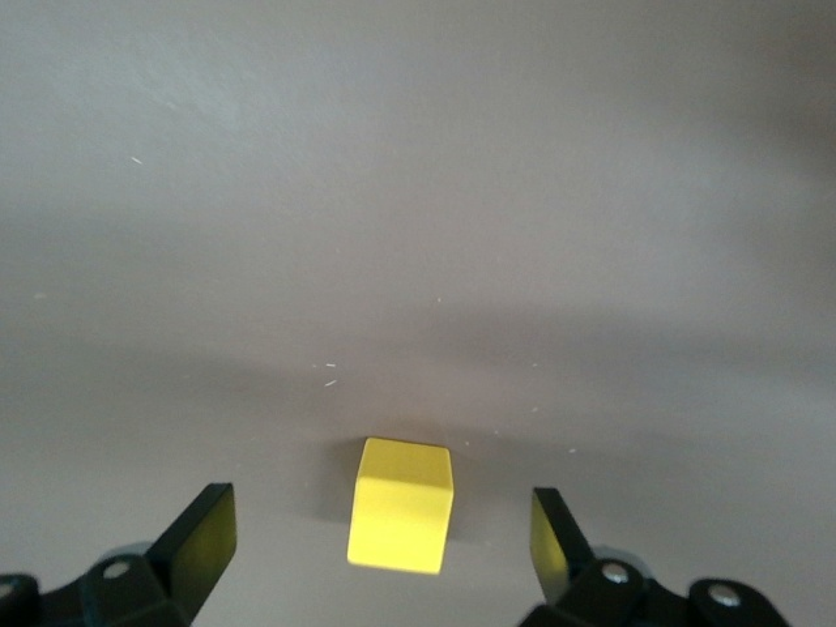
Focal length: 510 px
<question>how far away is the yellow block from the camera in this shot
[1] 16.7 centimetres [2] 25.8 centimetres [3] 39.8 centimetres</question>
<answer>2</answer>
<question>Lateral offset, tool tip to the yellow block?</question>
<answer>Right 0.4 centimetres</answer>
